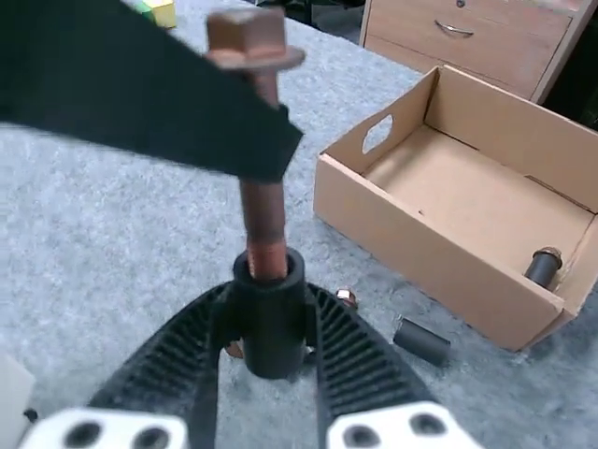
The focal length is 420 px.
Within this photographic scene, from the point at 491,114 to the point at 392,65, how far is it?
0.134 metres

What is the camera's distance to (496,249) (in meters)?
0.332

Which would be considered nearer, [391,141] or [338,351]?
[338,351]

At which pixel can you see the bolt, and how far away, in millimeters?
(262,201), 103 millimeters

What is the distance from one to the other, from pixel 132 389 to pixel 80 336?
0.796ft

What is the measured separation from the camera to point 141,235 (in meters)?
0.347

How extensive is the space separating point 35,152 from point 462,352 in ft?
1.338

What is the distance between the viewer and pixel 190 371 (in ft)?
0.293

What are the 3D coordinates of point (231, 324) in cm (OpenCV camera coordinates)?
(-1.7, 2.9, 11.9)

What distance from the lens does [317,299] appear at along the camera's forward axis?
11.9cm

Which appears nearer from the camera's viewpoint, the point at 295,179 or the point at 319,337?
the point at 319,337

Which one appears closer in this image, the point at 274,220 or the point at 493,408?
the point at 274,220

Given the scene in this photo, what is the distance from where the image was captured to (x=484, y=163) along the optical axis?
1.285 ft

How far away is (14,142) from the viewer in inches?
16.43

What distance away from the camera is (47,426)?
0.239ft

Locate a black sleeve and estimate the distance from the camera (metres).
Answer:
(270, 297), 0.112 metres

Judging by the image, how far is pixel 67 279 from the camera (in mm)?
321

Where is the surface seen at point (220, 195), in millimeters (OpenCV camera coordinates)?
(-64, -21, 371)

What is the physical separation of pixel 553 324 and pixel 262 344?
0.204 metres
